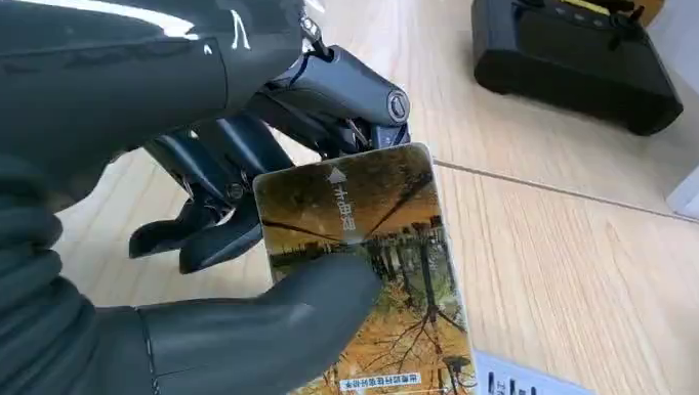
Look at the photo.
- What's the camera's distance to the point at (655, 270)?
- 25.7 cm
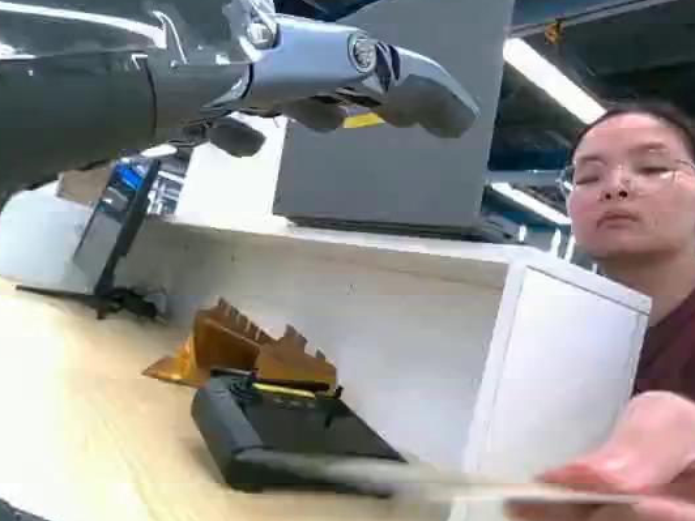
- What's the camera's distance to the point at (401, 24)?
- 62.8 cm
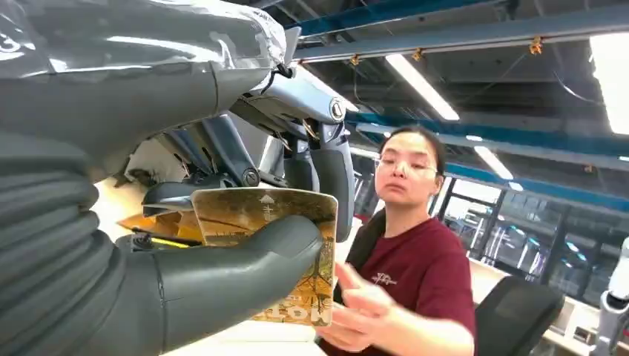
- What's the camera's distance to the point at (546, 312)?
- 63.3 cm
